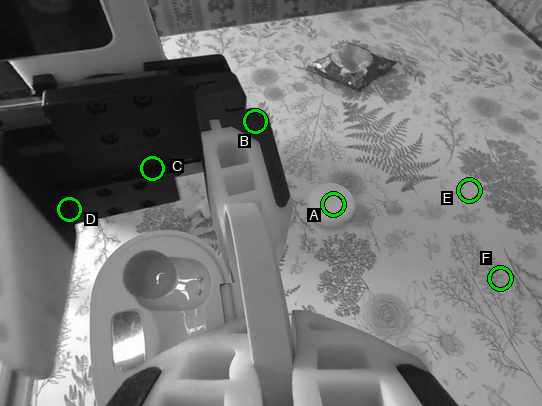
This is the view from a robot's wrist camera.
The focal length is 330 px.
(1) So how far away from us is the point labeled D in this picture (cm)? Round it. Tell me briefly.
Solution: Looks like 14cm.
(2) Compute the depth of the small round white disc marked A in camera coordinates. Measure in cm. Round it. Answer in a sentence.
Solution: It's roughly 34cm from the lens.
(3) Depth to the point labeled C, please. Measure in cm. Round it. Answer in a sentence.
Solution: It's roughly 15cm from the lens.
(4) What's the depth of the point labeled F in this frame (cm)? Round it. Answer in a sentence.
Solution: The point labeled F sits about 31cm away.
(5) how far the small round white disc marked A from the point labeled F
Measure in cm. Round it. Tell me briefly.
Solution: Close to 17cm.
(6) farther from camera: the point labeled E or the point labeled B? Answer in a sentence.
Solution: The point labeled E is further.
